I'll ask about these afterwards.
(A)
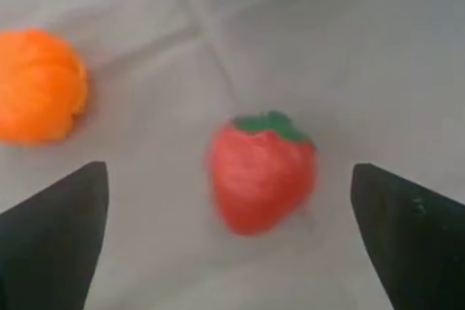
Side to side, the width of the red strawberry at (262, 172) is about 4 cm.
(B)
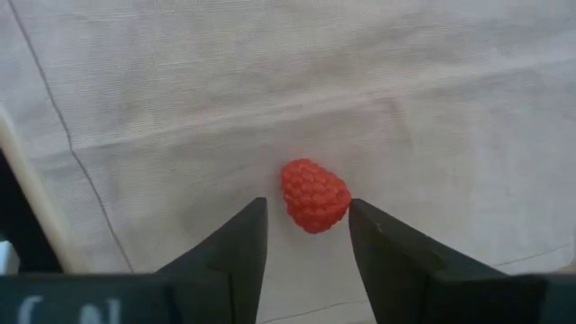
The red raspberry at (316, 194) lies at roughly 9 cm from the camera.
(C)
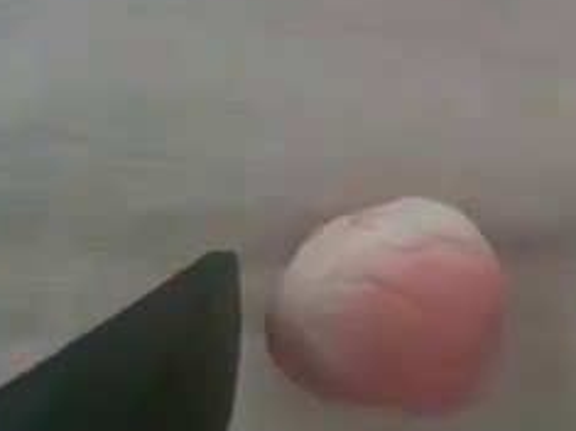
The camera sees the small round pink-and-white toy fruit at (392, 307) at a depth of 10 cm.
